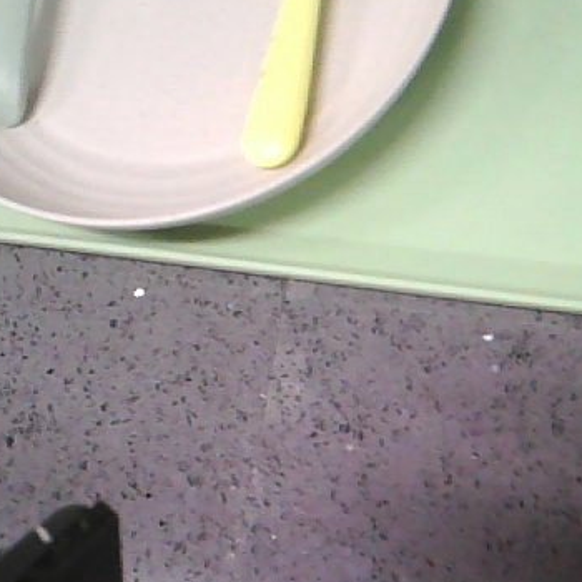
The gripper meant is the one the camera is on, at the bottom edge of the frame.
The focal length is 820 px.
### how far till the fingertips are even with the fork seen at (286, 59)
8.9 inches.

### In the eye-in-hand camera, how far vertically is the fork seen at (286, 59) from the gripper's approach line?
2.3 inches up.

### How far does the fork seen at (286, 59) sit to either side of the jaws?
1.0 inches left.

